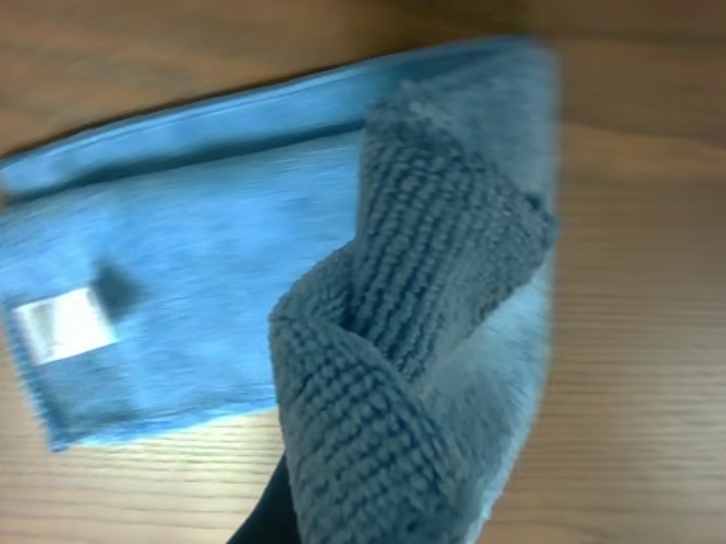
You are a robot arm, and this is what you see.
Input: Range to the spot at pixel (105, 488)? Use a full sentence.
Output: By my estimate, the spot at pixel (105, 488) is 20 cm from the camera.
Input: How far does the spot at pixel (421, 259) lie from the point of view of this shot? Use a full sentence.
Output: The camera is separated from the spot at pixel (421, 259) by 10 cm.
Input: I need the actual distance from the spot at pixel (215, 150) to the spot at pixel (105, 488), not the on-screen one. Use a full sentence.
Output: The 3D distance between the spot at pixel (215, 150) and the spot at pixel (105, 488) comes to 15 cm.
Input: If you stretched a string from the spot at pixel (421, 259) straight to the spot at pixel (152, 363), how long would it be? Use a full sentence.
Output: Between the spot at pixel (421, 259) and the spot at pixel (152, 363), the distance is 12 cm.
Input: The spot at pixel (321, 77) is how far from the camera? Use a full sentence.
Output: The z-distance from the camera to the spot at pixel (321, 77) is 16 cm.
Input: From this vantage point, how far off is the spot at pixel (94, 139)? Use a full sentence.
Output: The camera sees the spot at pixel (94, 139) at a depth of 15 cm.
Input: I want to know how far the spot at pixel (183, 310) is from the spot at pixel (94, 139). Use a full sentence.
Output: A string stretched from the spot at pixel (183, 310) to the spot at pixel (94, 139) would measure 6 cm.
